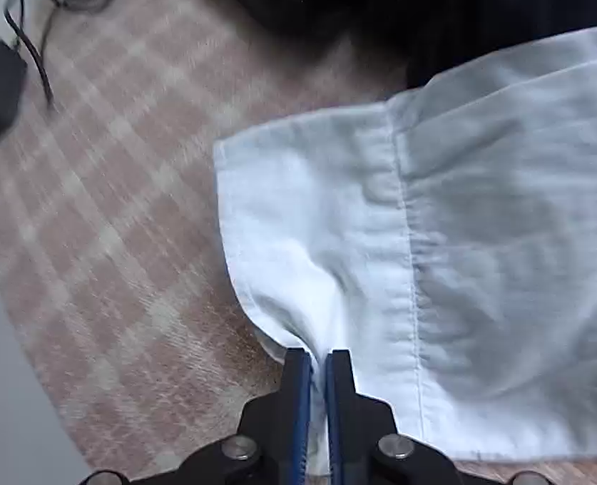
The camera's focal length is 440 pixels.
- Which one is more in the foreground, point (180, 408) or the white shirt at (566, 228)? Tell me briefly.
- That would be the white shirt at (566, 228).
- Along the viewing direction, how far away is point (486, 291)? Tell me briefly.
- Point (486, 291) sits about 12.2 cm away.
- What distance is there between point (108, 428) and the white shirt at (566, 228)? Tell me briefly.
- My estimate is 17.4 cm.
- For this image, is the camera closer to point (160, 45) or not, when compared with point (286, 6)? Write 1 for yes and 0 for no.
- 0
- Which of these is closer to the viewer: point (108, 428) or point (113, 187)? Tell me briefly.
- Going with point (108, 428).
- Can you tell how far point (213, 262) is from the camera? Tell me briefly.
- Close to 16.2 cm.
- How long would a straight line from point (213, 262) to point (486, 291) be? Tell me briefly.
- Roughly 9.6 cm.
